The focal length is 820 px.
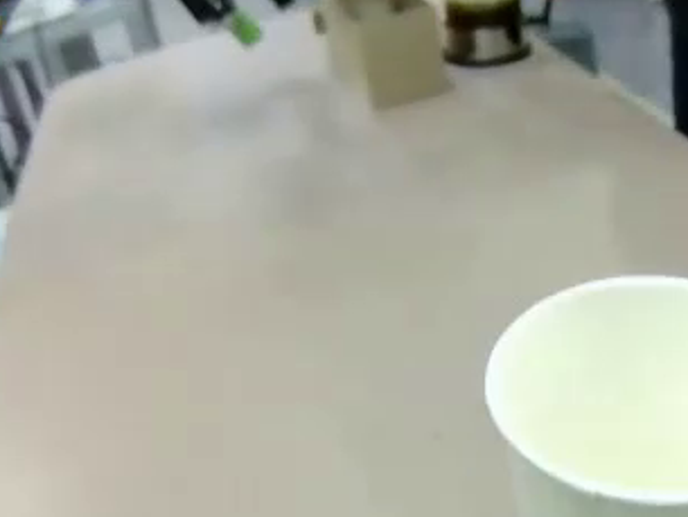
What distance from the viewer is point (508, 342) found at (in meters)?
0.218

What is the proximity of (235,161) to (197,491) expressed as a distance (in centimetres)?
40.7

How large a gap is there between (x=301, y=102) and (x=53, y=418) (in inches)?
18.61

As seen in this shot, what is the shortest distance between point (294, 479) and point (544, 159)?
0.370 meters

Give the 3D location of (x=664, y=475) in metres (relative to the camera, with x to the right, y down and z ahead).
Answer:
(0.104, 0.069, 0.246)

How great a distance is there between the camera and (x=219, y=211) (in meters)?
0.685

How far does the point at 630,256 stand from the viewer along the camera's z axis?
52.2cm

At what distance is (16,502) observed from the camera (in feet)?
1.433

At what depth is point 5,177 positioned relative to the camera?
252.7 cm

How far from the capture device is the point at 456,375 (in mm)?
455

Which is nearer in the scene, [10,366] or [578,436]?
[578,436]

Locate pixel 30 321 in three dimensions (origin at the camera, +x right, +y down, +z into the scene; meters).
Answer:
(-0.241, 0.042, 0.602)

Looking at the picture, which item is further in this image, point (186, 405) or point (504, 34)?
point (504, 34)

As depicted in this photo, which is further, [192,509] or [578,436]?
[192,509]

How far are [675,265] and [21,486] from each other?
16.88 inches

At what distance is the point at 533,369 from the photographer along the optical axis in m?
0.223

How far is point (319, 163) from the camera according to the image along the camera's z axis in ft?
2.370

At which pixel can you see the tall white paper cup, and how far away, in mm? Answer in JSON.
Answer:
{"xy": [653, 504], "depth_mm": 162}
